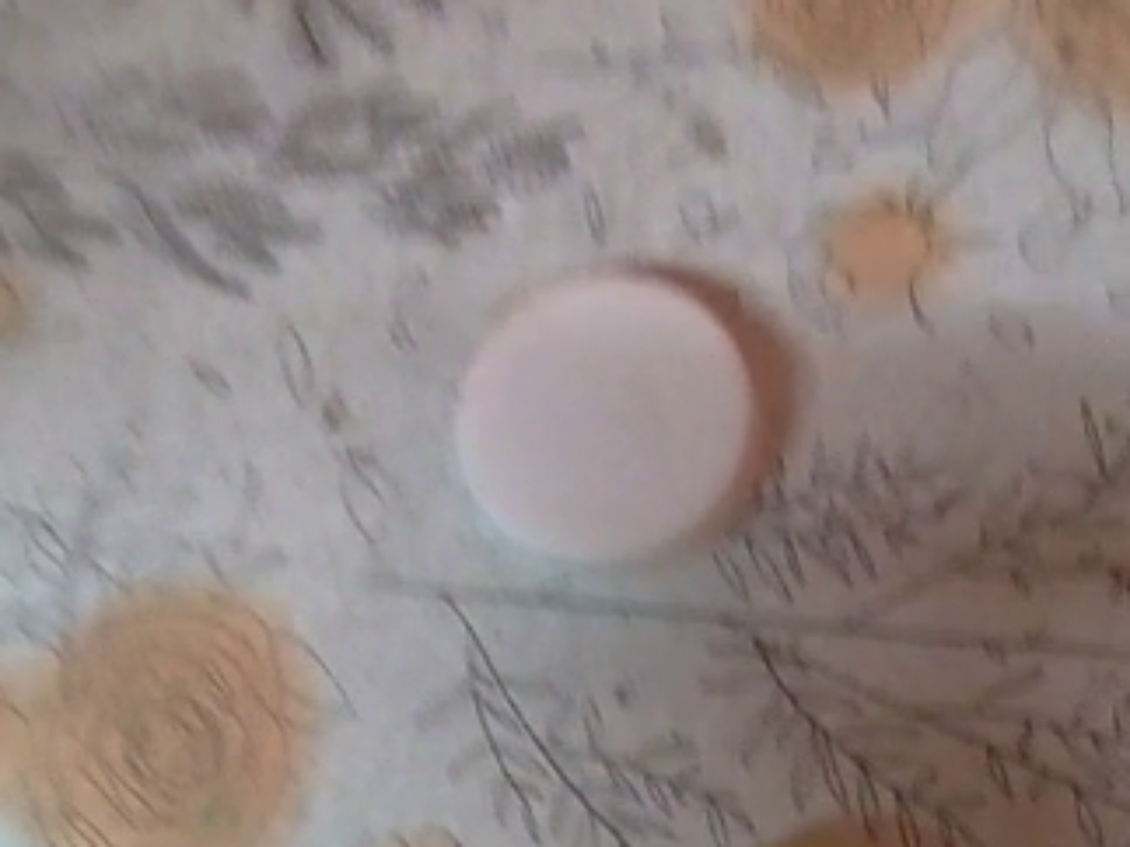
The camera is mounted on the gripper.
Operator: Which side of the image has the floral cloth @ [40, 243] in it, right or left?
Robot: Left.
Operator: Someone sharing the camera's viewpoint is told to glance toward the floral cloth @ [40, 243]. With 12 o'clock straight ahead, should they glance nearer 9 o'clock or 3 o'clock?
Robot: 9 o'clock.
